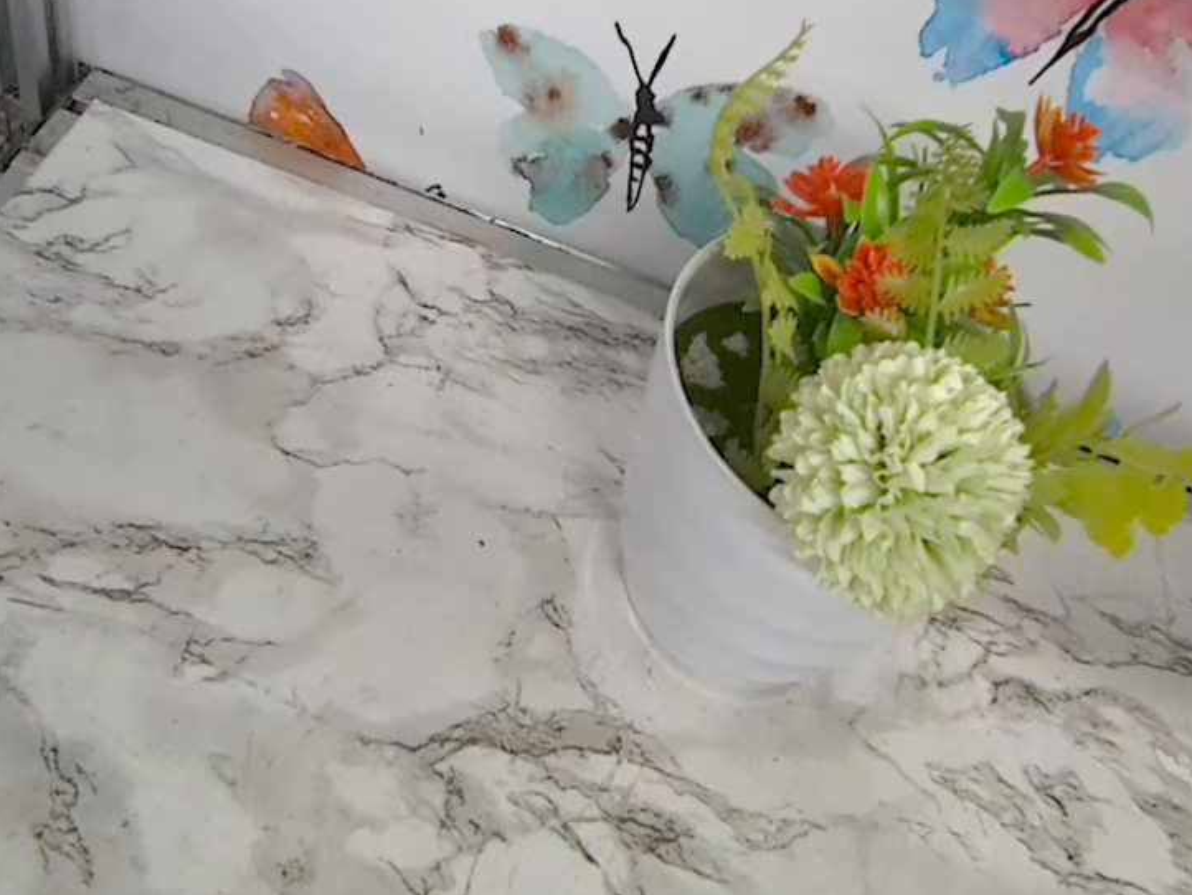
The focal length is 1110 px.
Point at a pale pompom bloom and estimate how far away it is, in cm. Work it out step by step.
Position in the image: (903, 453)
Edge pixels: (831, 585), (963, 364)
Size in the image = sqrt((963 - 831)**2 + (585 - 364)**2) = 257 px
Actual size ~ 6.1 cm
Distance = focal length * actual size / size in the image = 1110 * 6.1 / 257 = 26.3 cm
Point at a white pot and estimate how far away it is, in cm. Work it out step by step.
Position in the image: (750, 625)
Edge pixels: (652, 351), (801, 688)
Size in the image = sqrt((801 - 652)**2 + (688 - 351)**2) = 368 px
Actual size ~ 12.2 cm
Distance = focal length * actual size / size in the image = 1110 * 12.2 / 368 = 36.8 cm
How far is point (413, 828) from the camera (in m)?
0.343
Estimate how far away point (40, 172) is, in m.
0.458
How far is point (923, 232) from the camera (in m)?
0.314
